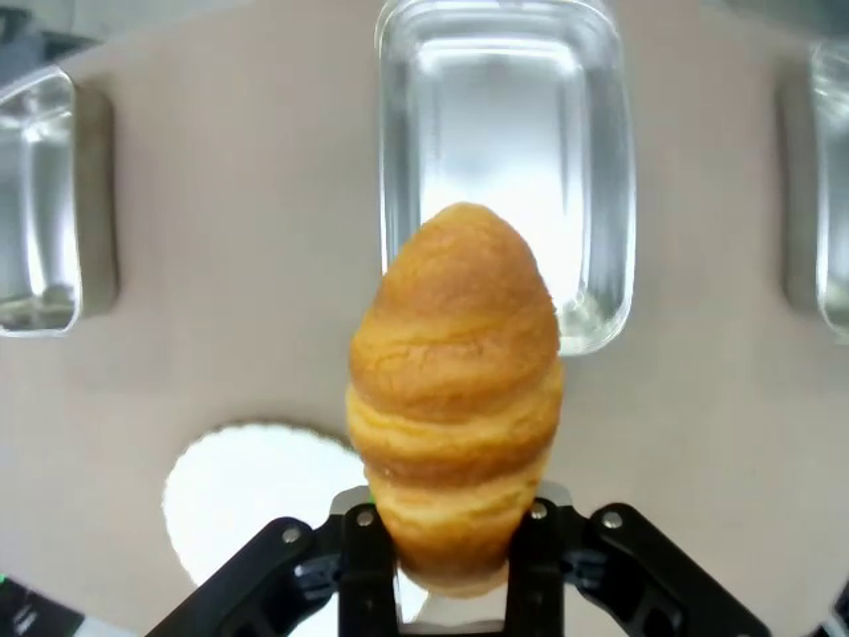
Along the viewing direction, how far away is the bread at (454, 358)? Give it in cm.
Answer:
8.7
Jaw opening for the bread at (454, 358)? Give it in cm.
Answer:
4.5
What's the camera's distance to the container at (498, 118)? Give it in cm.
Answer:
26.6
